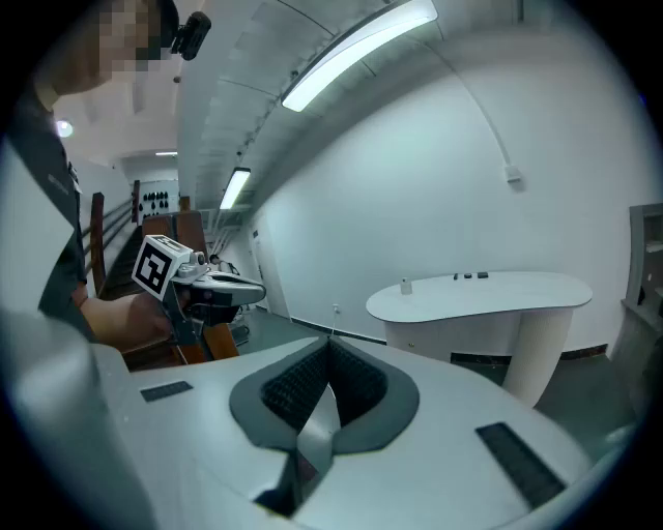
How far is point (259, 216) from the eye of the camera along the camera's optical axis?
270.1 centimetres

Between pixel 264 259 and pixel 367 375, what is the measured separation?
3.122 metres

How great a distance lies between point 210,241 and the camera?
3.946 metres

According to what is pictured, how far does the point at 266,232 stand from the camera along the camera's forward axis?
2.613 metres

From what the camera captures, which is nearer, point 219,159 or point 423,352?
point 423,352

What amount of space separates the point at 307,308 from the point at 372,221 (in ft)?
5.215

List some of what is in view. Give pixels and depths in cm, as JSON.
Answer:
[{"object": "container", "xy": [406, 287], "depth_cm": 87.3}]

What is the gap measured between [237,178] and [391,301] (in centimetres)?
209.8

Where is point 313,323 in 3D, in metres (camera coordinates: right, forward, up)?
(-0.278, 2.236, -0.884)

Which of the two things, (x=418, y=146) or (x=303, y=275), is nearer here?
(x=418, y=146)

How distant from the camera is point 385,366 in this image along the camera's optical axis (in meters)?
0.068

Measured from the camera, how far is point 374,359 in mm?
76

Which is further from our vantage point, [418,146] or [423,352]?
[418,146]

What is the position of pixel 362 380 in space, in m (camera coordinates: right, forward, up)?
(0.016, 0.073, -0.063)

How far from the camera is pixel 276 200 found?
7.259 ft

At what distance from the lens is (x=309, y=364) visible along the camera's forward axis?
0.082 metres

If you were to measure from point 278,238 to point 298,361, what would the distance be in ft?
8.180

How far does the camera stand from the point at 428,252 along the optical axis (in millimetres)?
1036
